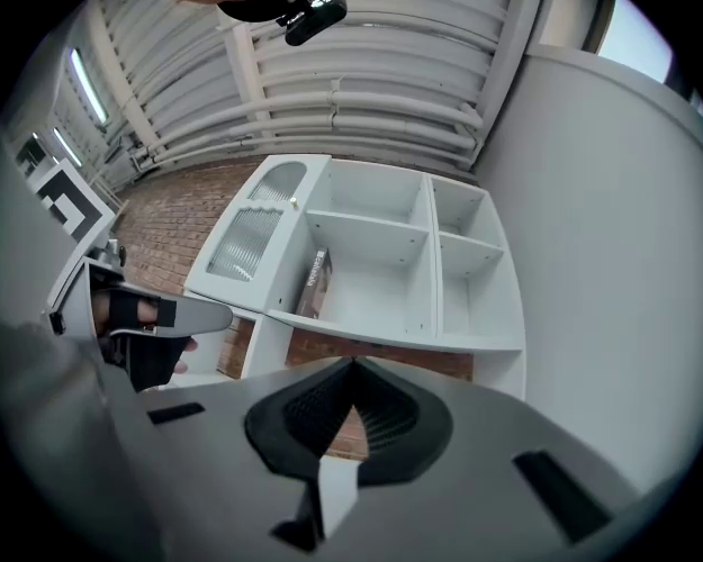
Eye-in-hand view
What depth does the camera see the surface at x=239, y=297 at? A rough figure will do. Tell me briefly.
Close to 0.37 m.

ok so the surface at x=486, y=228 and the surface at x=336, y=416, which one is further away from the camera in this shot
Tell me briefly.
The surface at x=486, y=228 is more distant.

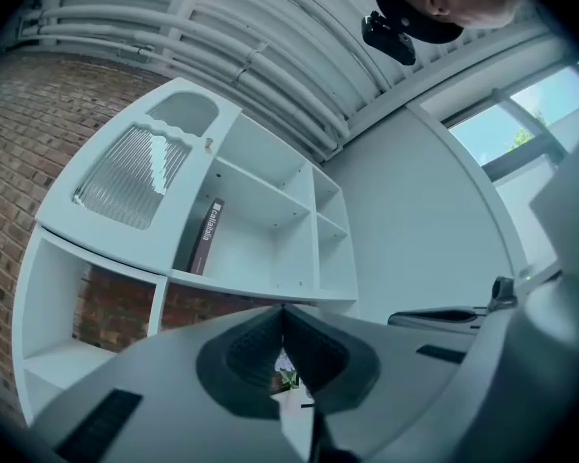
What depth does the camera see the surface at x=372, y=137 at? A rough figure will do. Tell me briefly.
Close to 1.17 m.

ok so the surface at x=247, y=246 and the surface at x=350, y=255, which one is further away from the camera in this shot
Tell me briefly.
The surface at x=350, y=255 is more distant.

